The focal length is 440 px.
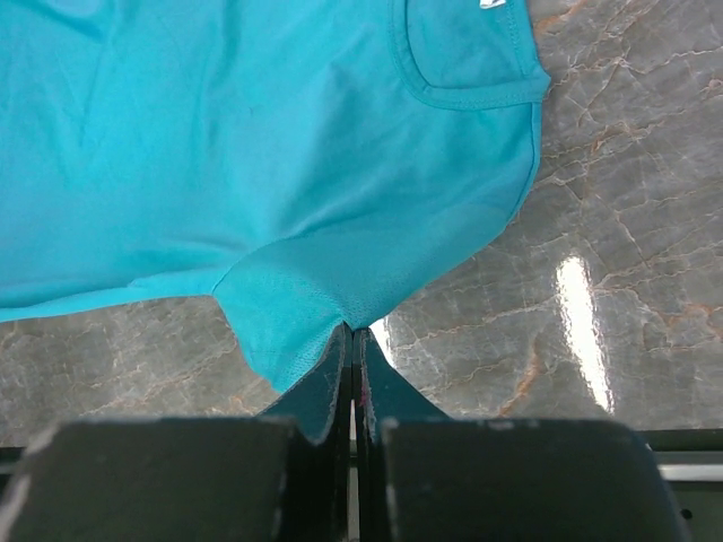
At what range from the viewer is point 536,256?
0.988 ft

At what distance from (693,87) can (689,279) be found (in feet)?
0.382

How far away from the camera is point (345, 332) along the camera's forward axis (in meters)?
0.135

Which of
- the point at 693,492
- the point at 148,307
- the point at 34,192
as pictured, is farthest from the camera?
the point at 34,192

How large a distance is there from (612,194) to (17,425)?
0.656 meters

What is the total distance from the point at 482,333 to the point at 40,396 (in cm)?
49.8

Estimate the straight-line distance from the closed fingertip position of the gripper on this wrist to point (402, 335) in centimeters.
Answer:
19.5

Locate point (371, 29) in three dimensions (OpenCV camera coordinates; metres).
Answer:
(0.009, -0.183, 0.331)

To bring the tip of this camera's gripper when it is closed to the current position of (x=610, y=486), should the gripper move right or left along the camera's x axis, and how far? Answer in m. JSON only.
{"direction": "right", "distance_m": 0.020}

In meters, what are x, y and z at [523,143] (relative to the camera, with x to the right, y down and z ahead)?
(0.110, -0.086, 0.294)

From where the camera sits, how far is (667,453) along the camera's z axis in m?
0.280

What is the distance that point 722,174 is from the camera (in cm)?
26.1

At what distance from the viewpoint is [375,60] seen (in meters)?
0.328

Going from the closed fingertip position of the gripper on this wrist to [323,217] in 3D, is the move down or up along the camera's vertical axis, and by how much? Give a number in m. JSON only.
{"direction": "up", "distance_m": 0.062}

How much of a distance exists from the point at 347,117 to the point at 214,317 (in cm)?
21.3

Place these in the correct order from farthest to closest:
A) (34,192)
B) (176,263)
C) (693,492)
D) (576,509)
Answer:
(34,192), (176,263), (693,492), (576,509)

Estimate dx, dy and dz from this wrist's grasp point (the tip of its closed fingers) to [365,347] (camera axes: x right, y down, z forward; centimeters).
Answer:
(0.3, -0.1, -3.1)

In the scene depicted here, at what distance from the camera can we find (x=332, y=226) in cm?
33.5

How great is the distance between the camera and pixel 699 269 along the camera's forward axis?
268 millimetres

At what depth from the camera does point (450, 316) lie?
0.325 meters

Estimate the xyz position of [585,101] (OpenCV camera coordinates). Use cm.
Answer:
(14.7, -11.2, 28.5)

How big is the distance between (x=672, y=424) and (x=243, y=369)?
325mm

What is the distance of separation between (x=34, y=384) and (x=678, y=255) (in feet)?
2.070

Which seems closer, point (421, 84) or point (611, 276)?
point (611, 276)

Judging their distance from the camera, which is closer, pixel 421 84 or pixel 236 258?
pixel 421 84

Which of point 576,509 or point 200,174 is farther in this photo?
point 200,174

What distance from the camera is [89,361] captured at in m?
0.466
